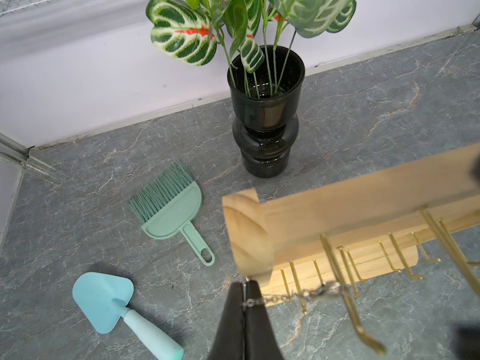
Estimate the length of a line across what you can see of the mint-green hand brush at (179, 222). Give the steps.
True span ≈ 18.4 cm
Endpoints: (154, 180), (205, 265)
Span in pixels = √((205 − 154)² + (265 − 180)²) = 99 px
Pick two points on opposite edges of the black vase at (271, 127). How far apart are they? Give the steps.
True span ≈ 17.5 cm
Endpoints: (264, 61), (276, 175)
Span in pixels = √((276 − 264)² + (175 − 61)²) = 115 px
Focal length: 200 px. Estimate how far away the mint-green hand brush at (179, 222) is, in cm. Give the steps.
Distance = focal length × true span ÷ span in pixels = 200 × 18.4 ÷ 99 = 37.2 cm
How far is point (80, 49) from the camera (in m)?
0.37
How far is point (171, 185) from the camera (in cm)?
39.4
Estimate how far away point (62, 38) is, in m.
0.36
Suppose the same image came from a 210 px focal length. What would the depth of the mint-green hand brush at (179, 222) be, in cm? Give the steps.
Distance = focal length × true span ÷ span in pixels = 210 × 18.4 ÷ 99 = 39.0 cm
